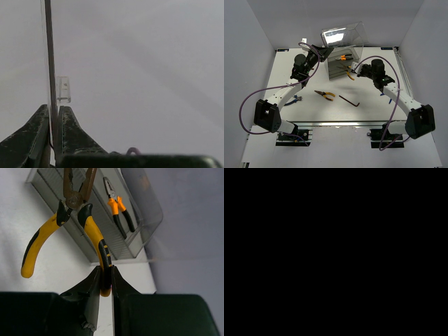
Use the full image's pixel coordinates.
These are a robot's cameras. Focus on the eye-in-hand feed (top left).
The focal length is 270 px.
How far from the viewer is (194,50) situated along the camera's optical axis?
778mm

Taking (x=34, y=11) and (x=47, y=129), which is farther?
(x=34, y=11)

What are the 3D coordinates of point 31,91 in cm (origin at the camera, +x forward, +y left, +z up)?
(77.2, 24.0, -2.2)

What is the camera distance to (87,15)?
771 millimetres

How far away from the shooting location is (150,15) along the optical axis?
2.542 ft

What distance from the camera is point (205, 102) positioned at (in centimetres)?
78.1

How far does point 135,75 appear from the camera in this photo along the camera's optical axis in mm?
777

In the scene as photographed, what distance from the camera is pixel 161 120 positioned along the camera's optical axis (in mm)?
780

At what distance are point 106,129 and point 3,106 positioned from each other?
314mm

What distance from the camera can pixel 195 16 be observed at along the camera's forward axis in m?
0.777

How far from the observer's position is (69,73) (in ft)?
2.537

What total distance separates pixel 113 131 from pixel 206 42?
35.3 centimetres

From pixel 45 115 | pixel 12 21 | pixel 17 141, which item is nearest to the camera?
pixel 17 141

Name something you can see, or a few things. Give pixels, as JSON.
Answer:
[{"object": "raised clear lid", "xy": [45, 12]}]

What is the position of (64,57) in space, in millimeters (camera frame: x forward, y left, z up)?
(772, 141, 79)

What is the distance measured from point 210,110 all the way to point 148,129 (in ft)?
0.568

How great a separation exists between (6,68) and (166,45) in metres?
0.467
